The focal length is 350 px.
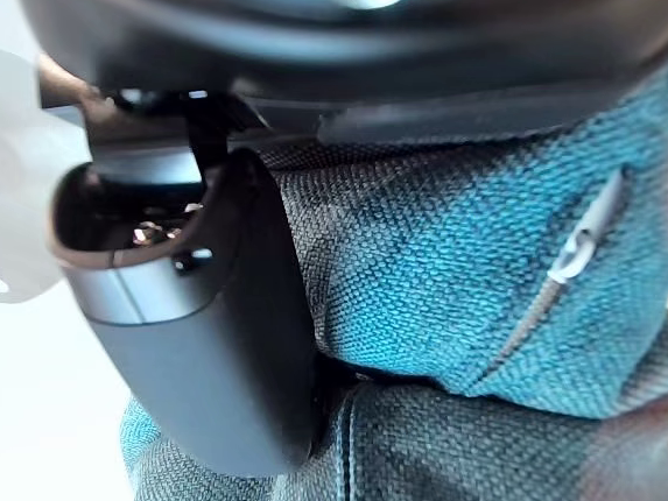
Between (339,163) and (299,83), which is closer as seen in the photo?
(299,83)

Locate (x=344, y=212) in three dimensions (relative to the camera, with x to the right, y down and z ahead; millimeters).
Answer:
(2, -8, 72)

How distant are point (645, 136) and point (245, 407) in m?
0.09

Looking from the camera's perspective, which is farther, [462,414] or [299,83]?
[462,414]

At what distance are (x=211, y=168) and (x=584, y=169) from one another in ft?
0.21

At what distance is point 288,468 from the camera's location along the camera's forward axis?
0.07 meters

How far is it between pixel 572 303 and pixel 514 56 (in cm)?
4.8

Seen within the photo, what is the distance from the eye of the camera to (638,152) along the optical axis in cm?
6.0

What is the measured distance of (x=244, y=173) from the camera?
63 millimetres

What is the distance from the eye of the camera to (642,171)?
0.06m

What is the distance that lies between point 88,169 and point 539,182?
81 millimetres

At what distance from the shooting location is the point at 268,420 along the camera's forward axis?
0.07 m

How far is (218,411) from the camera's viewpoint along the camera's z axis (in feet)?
0.22

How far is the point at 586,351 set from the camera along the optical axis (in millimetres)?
70

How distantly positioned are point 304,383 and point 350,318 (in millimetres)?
16

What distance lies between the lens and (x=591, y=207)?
6.3 cm

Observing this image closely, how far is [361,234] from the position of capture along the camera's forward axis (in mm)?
70

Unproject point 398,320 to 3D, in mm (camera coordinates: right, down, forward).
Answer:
(13, 14, 69)

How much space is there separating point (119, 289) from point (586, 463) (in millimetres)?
102

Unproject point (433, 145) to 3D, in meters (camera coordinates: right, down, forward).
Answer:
(0.018, -0.019, 0.065)
